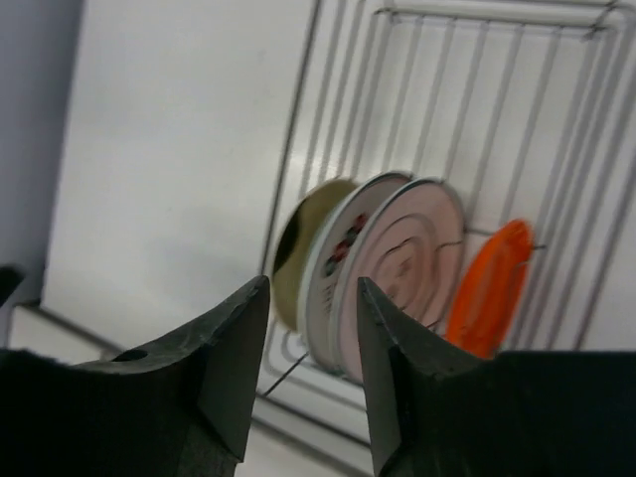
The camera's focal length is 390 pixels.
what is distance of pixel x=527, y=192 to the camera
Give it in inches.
Roughly 14.4 inches

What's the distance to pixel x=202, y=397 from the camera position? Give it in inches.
Roughly 2.8 inches

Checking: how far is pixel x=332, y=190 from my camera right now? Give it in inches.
Roughly 13.0 inches

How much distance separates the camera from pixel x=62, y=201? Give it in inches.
Roughly 23.3 inches

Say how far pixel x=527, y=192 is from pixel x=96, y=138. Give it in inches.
Roughly 22.1 inches

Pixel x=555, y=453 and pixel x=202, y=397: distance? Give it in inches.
Roughly 2.3 inches

